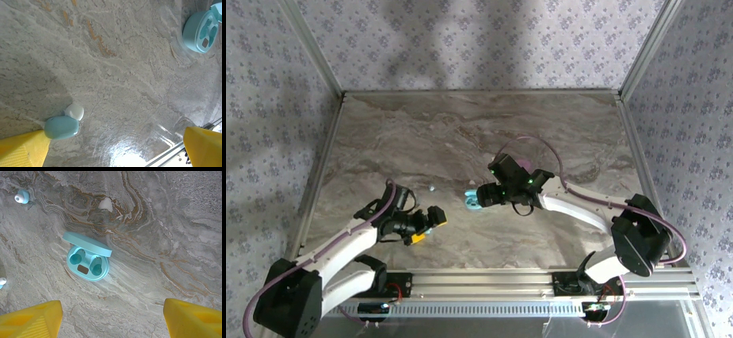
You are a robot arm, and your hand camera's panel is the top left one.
How far would my fingertips travel in a straight line to get to the case @ (200, 28)? Roughly is fine. -> 13 centimeters
